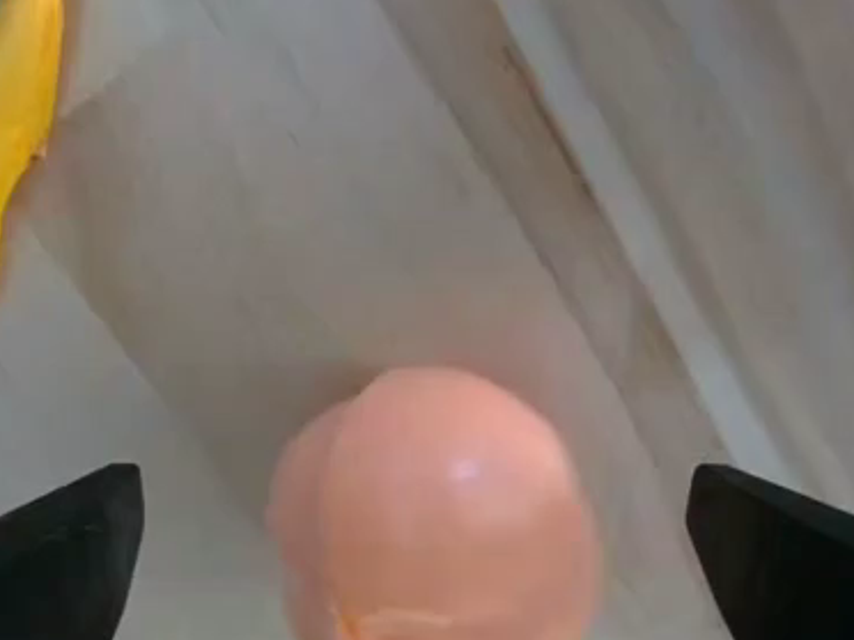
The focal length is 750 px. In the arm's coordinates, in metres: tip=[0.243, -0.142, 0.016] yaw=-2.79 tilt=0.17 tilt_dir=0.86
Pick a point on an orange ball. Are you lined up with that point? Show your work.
Orange ball: pixel (435, 537)
Where the gripper would land: (435, 504)
Gap right in the image ≈ 0.000 m
Gap up in the image ≈ -0.003 m
Image right, in the arm's axes = (cos(yaw), sin(yaw)) = (cos(-2.79), sin(-2.79)) = (-0.939, -0.344)
Image up, in the arm's axes = (-sin(yaw), cos(yaw)) = (0.344, -0.939)
Move = gap right × image right + gap up × image up = 0.000 × (-0.939, -0.344) + (-0.003) × (0.344, -0.939) = (-0.001, 0.003) m
Goal = tip + move = (0.243, -0.142) + (-0.001, 0.003) = (0.242, -0.139) m
Length of the move = √((-0.001)² + 0.003²) = 0.003 m
Lined up (within 0.02 m)? 0.003 < 0.02, so yes
